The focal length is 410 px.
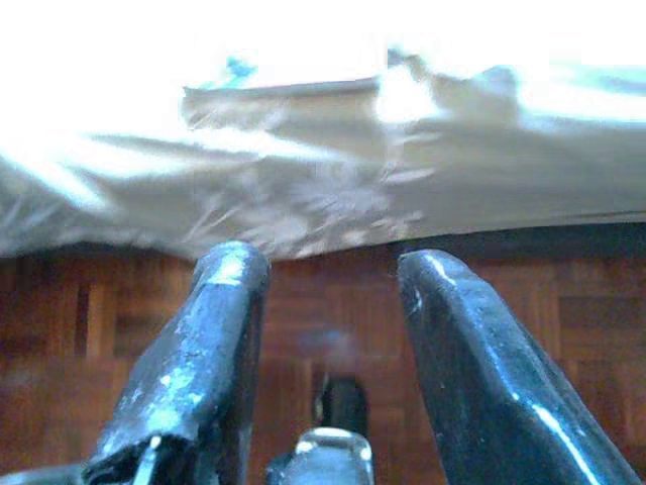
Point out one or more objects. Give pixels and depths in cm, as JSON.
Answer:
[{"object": "sheet", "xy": [304, 101], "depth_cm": 31.1}]

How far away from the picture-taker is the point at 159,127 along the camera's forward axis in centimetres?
32.4

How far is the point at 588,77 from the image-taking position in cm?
31.1

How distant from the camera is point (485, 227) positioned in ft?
1.464

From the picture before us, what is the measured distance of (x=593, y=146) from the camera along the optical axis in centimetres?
33.8

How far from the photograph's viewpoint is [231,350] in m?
0.060

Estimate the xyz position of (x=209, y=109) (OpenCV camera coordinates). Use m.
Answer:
(-0.088, -0.100, 0.316)

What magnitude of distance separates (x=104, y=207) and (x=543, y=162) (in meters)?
0.387

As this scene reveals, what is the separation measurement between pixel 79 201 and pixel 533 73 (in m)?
0.388

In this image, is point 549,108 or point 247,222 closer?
point 549,108

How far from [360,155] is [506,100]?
11.9 cm

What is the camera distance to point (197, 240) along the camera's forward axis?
0.433 m

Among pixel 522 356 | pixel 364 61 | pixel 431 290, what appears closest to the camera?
pixel 522 356

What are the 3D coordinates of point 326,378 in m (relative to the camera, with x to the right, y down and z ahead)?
(0.009, 0.243, 0.697)

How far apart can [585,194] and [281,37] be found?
31.9cm

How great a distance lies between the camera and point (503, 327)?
0.065 meters

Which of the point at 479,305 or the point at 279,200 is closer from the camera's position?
the point at 479,305

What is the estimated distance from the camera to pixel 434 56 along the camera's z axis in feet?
1.011
